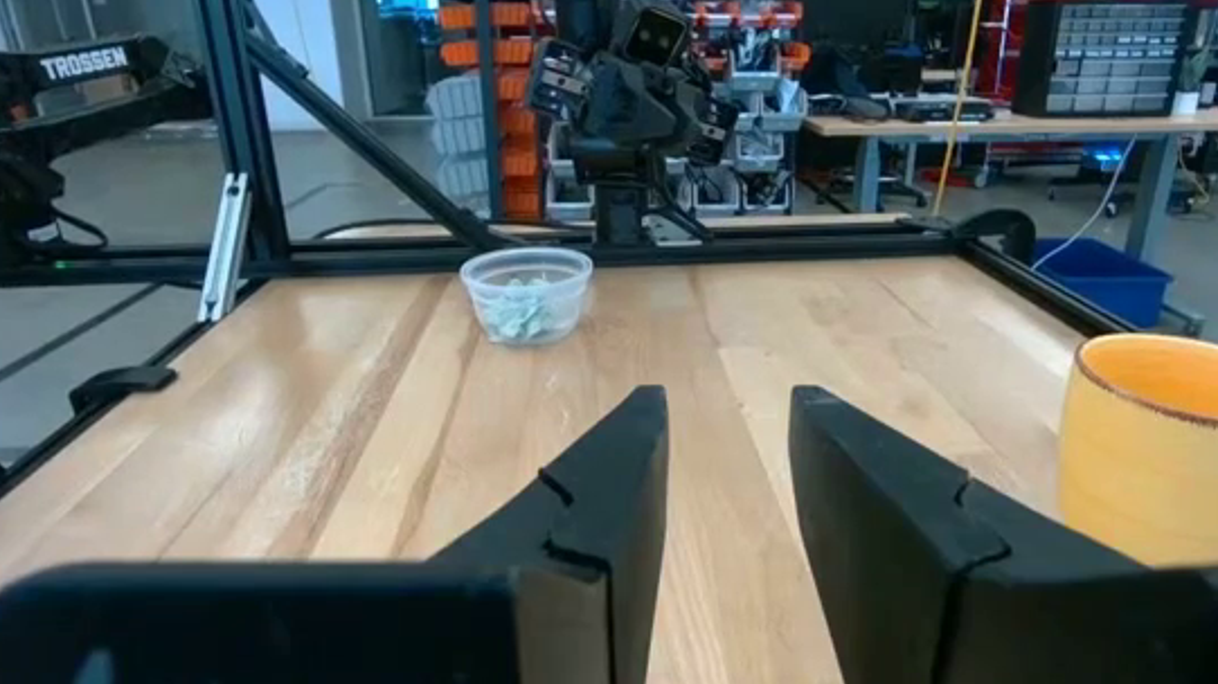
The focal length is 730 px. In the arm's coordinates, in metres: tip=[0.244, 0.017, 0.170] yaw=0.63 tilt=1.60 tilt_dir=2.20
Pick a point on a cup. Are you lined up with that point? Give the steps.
Cup: pixel (1194, 421)
Going straight down, the gripper lands: below the image
Offset right in the image ≈ 0.186 m
Offset up in the image ≈ 0.138 m
Image right, in the arm's axes = (cos(yaw), sin(yaw)) = (cos(0.63), sin(0.63)) = (0.808, 0.589)
Image up, in the arm's axes = (-sin(yaw), cos(yaw)) = (-0.589, 0.808)
Move = offset right * image right + offset up * image up = 0.186 * (0.808, 0.589) + 0.138 * (-0.589, 0.808) = (0.069, 0.221) m
Goal = tip + move = (0.244, 0.017) + (0.069, 0.221) = (0.313, 0.238) m
Distance to move = sqrt(0.069^2 + 0.221^2) = 0.232 m
Lined up (within 0.02 m)? 0.232 >= 0.02, so no
